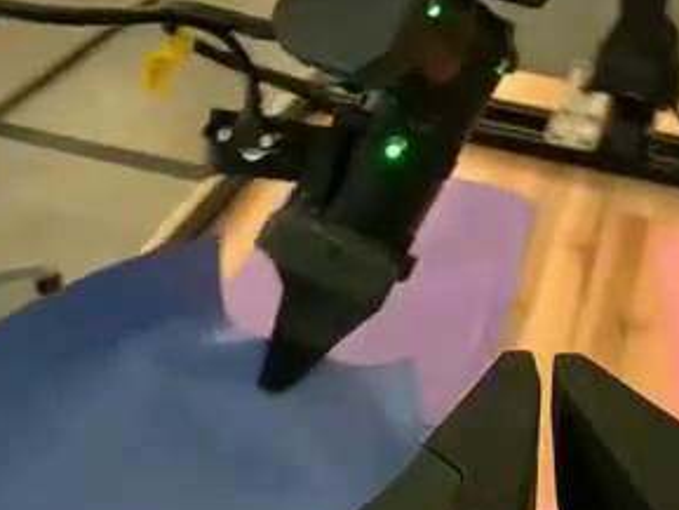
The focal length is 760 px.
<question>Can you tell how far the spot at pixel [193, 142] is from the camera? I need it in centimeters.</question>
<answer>roughly 242.0 cm</answer>
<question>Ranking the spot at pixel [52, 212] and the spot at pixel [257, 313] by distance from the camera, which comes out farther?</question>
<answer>the spot at pixel [52, 212]</answer>
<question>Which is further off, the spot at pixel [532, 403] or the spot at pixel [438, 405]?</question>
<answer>the spot at pixel [438, 405]</answer>
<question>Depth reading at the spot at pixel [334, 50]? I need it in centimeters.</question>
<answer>roughly 29.0 cm</answer>
